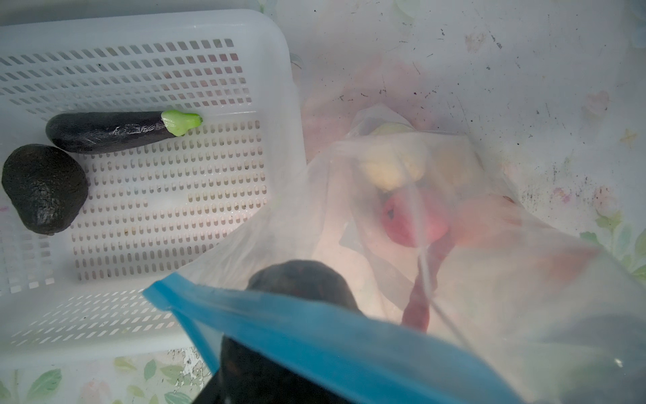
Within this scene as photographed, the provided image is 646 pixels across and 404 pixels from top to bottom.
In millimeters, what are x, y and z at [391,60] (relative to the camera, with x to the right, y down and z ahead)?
(104, -201, 303)

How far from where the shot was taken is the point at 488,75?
0.31 meters

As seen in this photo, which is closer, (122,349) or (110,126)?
(122,349)

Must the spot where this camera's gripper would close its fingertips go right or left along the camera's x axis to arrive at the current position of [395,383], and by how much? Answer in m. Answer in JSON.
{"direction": "right", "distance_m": 0.028}

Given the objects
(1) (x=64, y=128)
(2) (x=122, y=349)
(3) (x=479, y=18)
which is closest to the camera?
(2) (x=122, y=349)

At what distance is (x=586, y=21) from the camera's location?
31.4 cm

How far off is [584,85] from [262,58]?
43.9cm

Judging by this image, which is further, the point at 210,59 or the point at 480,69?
the point at 480,69

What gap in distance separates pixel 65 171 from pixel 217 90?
7.49 inches

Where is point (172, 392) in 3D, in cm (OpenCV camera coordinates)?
(-19.2, 21.7, 30.6)

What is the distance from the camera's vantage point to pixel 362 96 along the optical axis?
303mm

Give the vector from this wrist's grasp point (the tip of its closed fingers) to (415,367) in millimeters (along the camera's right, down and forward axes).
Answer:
(60, 30, 39)

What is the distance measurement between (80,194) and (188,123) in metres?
0.15

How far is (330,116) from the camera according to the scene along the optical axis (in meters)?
0.30

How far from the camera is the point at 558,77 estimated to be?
315mm

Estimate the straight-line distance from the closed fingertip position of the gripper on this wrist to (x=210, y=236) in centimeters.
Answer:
25.3

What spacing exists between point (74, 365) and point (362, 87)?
517mm

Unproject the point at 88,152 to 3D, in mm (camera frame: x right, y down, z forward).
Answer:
(-266, -76, 267)

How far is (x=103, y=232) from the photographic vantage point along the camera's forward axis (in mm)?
293

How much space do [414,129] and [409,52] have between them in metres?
0.10

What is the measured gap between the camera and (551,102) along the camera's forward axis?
0.32 m

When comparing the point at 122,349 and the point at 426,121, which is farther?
the point at 426,121

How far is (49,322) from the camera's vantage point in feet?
0.80

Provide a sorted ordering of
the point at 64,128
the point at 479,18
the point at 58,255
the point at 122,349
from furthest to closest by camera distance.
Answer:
the point at 479,18, the point at 58,255, the point at 64,128, the point at 122,349

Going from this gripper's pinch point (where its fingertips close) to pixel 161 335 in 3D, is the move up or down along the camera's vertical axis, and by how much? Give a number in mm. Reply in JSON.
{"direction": "down", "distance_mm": 51}

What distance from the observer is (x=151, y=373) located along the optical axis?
0.30 m

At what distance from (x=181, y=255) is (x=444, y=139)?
380 millimetres
